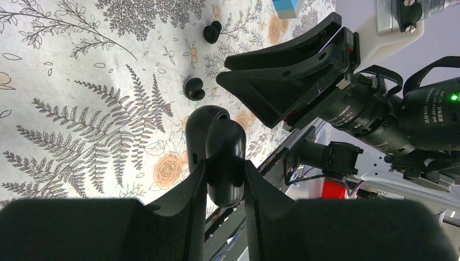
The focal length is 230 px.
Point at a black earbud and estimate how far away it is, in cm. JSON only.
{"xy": [211, 32], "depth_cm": 26.1}
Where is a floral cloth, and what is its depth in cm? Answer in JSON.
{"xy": [102, 57], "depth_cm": 18.2}
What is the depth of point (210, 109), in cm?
14.2
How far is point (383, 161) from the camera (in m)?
0.491
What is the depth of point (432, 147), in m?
0.194
